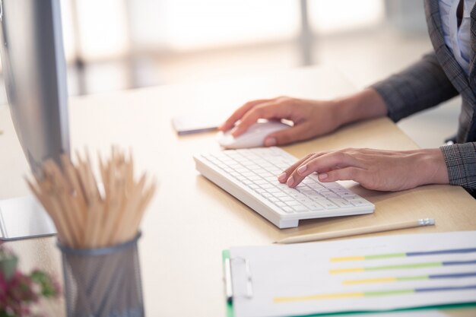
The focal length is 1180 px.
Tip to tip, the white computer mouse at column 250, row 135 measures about 0.11 m.
